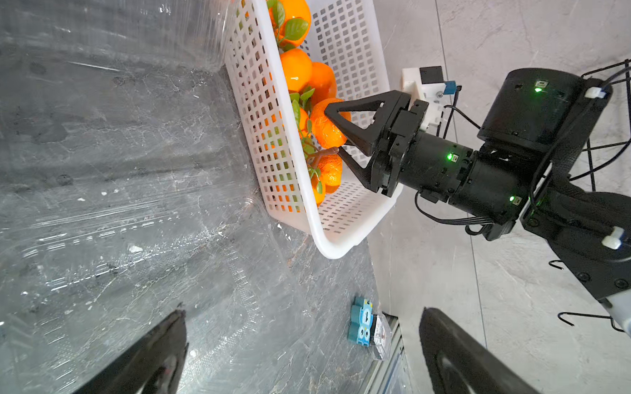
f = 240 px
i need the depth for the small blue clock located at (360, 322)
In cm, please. around 43.0 centimeters
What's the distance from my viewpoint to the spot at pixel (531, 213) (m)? around 0.194 meters
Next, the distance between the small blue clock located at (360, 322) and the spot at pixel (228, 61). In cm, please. around 42.3 centimeters
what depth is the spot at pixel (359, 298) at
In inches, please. around 17.9 inches
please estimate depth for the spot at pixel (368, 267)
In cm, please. around 50.6 centimeters
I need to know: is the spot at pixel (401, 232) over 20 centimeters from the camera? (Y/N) Y
